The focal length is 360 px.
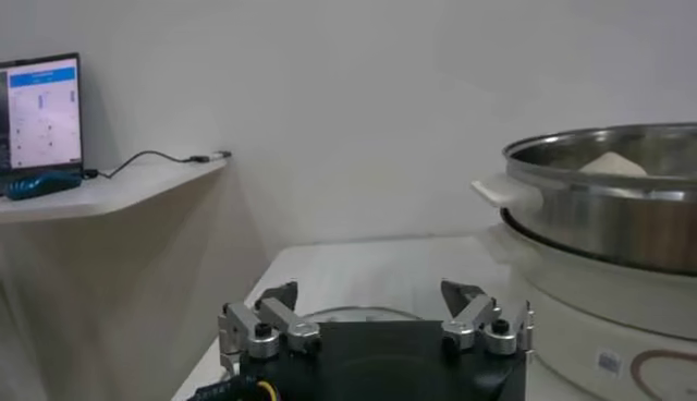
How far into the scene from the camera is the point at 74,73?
741mm

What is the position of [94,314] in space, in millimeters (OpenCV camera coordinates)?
(-667, 285, 916)

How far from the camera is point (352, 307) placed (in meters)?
0.529

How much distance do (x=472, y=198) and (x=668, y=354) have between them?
1.529ft

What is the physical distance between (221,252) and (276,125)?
12.68 inches

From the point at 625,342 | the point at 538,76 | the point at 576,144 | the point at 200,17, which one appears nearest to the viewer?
the point at 625,342

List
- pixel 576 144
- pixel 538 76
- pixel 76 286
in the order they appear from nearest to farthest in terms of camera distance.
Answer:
pixel 576 144, pixel 538 76, pixel 76 286

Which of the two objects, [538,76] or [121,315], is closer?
[538,76]

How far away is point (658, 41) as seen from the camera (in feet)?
1.966

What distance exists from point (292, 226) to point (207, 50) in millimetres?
398

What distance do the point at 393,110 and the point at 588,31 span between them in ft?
1.169

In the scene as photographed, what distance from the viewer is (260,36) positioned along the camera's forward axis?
0.693 metres

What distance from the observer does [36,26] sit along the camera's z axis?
75.6 centimetres

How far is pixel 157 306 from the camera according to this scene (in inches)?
34.91

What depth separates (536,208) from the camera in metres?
0.330

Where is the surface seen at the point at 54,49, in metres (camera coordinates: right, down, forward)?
(-0.642, -0.333, 0.765)

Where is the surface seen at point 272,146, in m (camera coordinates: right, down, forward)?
(-0.166, -0.120, 0.749)

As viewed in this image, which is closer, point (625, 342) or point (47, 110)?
point (625, 342)

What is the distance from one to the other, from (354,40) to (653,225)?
0.567 m

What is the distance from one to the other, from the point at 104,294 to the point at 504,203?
0.981 metres

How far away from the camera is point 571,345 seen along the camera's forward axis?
1.093ft

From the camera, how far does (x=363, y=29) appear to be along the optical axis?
0.663 meters

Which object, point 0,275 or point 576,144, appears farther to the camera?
point 0,275
